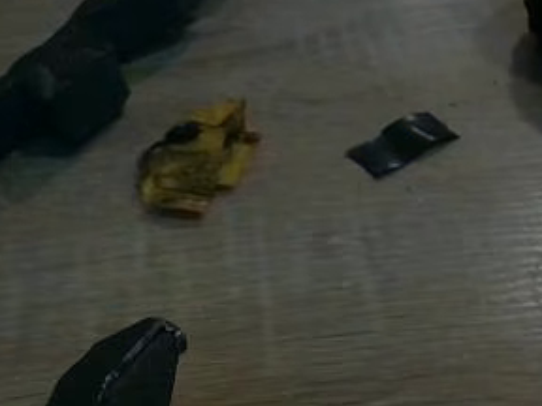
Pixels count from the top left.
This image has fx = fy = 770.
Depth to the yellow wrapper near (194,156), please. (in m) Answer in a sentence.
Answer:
The estimated depth of the yellow wrapper near (194,156) from the camera is 0.253 m.
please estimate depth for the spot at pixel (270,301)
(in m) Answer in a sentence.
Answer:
The range from the camera to the spot at pixel (270,301) is 0.204 m.
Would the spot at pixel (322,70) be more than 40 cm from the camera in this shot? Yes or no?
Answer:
No.
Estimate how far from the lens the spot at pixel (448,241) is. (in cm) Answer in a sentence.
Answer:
Along the camera's viewing axis, the spot at pixel (448,241) is 21.1 cm out.
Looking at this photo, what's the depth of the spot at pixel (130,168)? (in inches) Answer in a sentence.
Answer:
The spot at pixel (130,168) appears at a camera distance of 10.4 in.
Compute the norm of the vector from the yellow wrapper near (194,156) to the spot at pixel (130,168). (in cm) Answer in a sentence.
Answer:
The vector from the yellow wrapper near (194,156) to the spot at pixel (130,168) has a length of 2.5 cm.
